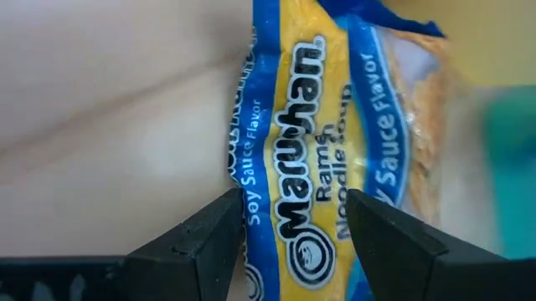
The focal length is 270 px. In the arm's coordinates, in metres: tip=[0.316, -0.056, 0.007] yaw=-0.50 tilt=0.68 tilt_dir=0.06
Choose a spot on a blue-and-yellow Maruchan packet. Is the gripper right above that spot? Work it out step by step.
Blue-and-yellow Maruchan packet: pixel (310, 143)
Where the gripper would land: (295, 200)
Error right in the picture: about -0.001 m
Error up in the picture: about 0.022 m
Picture right, in the arm's axes = (cos(yaw), sin(yaw)) = (cos(-0.50), sin(-0.50)) = (0.878, -0.479)
Picture up, in the arm's axes = (-sin(yaw), cos(yaw)) = (0.479, 0.878)
Move = error right * picture right + error up * picture up = -0.001 * (0.878, -0.479) + 0.022 * (0.479, 0.878) = (0.010, 0.020) m
Target = tip + move = (0.316, -0.056) + (0.010, 0.020) = (0.326, -0.036) m
Length of the move = sqrt(0.010^2 + 0.020^2) = 0.022 m
Lined up (within 0.02 m)? 0.022 >= 0.02, so no
